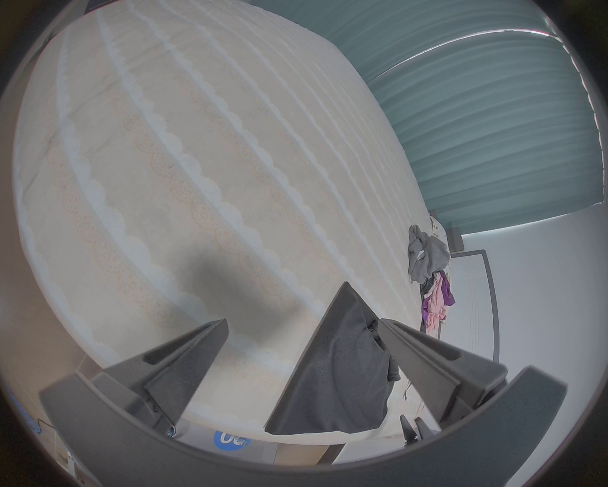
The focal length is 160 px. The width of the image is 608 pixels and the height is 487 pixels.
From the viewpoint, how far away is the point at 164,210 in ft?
0.332

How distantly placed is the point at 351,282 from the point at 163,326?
0.757ft

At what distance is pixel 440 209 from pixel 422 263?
1.416 m

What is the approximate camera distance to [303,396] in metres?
0.139

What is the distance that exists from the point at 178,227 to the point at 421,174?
175.4cm

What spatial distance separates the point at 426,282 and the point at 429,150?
1.221 meters

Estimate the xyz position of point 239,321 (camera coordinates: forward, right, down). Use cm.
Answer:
(12.8, -5.5, 6.6)

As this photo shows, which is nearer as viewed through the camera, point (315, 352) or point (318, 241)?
point (315, 352)

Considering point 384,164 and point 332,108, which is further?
point 384,164

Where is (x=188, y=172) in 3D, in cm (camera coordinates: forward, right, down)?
(11.5, -9.7, -6.1)

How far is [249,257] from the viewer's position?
5.69 inches

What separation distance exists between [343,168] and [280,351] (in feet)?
0.965

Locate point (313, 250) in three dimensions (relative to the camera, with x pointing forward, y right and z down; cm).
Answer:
(19.9, 1.2, 0.8)

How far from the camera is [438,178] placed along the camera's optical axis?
1.165 m

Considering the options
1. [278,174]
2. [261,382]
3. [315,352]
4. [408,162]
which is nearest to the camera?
[261,382]

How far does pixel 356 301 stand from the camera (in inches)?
8.79

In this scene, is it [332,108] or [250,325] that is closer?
[250,325]

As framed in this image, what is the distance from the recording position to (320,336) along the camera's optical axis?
0.169 m

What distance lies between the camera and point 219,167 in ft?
0.443

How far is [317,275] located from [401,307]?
1.077ft

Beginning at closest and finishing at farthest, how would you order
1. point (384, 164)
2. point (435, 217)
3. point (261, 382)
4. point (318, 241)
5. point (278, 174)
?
point (261, 382), point (278, 174), point (318, 241), point (384, 164), point (435, 217)

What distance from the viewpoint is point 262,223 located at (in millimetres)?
159

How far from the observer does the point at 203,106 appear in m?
0.124
